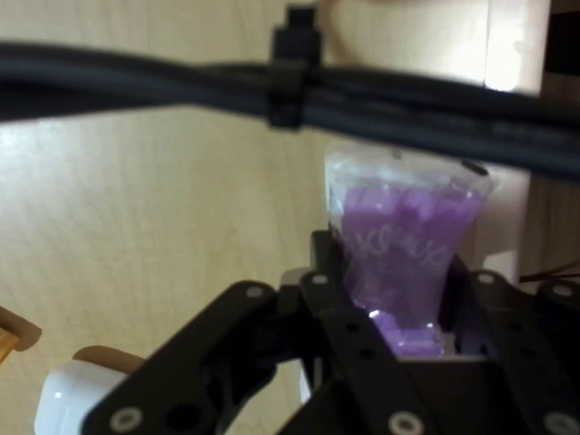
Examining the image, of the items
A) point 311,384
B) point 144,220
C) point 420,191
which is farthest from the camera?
point 144,220

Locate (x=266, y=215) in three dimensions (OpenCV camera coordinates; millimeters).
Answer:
(-9, -1, 175)

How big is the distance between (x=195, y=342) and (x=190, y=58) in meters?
0.101

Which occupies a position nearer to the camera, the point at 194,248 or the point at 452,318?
the point at 452,318

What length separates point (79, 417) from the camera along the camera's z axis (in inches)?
7.41

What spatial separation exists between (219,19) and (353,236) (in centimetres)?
8.6

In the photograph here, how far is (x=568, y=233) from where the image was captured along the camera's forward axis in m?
1.011

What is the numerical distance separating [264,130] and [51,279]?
4.33 inches

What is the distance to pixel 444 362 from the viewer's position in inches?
3.78

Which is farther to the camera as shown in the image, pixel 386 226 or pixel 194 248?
pixel 194 248

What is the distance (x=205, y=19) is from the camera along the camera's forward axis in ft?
0.494

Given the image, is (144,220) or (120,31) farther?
(144,220)

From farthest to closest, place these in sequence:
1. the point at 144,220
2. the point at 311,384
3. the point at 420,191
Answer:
the point at 144,220, the point at 420,191, the point at 311,384

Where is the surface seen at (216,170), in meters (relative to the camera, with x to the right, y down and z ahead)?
(-0.028, -0.018, 0.169)

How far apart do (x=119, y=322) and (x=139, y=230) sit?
0.046m

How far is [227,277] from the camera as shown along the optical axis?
0.186 meters

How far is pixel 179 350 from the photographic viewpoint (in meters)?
0.098

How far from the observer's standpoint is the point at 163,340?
0.198m

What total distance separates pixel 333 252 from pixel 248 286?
41 mm

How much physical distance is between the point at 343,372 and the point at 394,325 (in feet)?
0.218

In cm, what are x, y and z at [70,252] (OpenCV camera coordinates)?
(-8.9, 1.4, 18.3)

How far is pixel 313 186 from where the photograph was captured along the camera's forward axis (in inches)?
6.71

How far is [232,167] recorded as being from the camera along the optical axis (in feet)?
0.553
